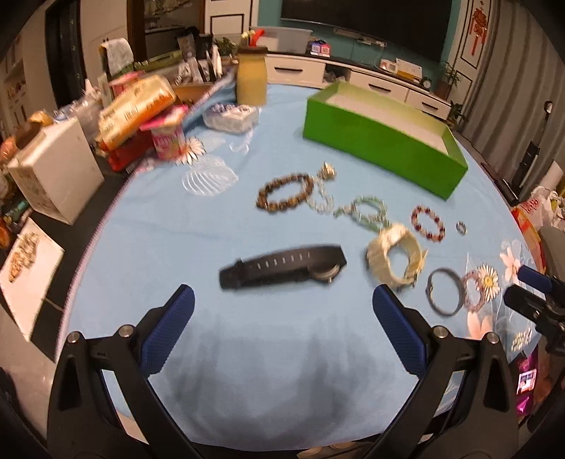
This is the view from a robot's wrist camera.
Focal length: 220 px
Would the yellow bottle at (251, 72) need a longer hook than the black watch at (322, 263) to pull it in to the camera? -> Yes
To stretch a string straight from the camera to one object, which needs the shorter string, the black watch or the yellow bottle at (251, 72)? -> The black watch
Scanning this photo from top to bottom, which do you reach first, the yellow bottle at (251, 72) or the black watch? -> The yellow bottle
